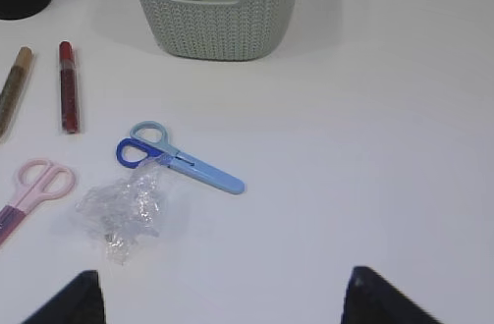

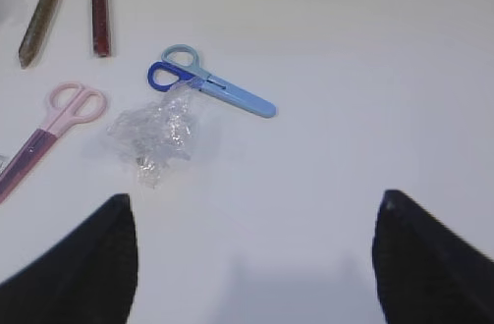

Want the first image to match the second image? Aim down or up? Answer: down
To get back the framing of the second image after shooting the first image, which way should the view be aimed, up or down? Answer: down
